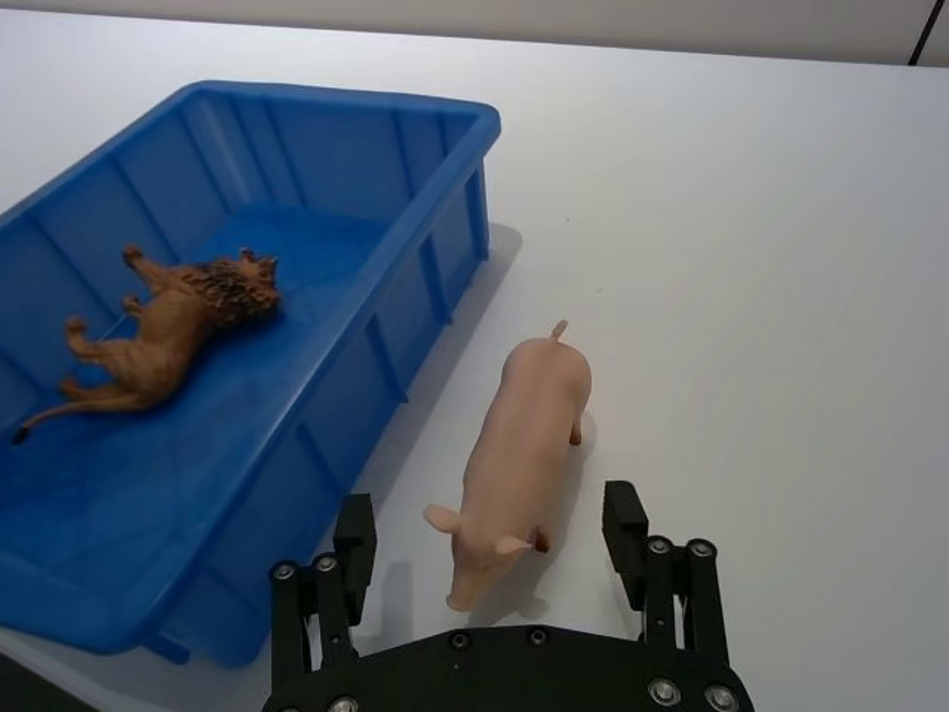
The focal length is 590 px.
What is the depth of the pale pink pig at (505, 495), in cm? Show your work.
Real span ≈ 9.0 cm
Edge pixels: (448, 603), (581, 353)
Span in pixels = √((581 − 448)² + (603 − 353)²) = 283 px
Distance = focal length × real span / span in pixels = 590 × 9.0 / 283 = 18.8 cm
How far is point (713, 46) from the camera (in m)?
0.422
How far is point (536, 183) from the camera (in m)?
0.344
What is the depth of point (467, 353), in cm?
26.3
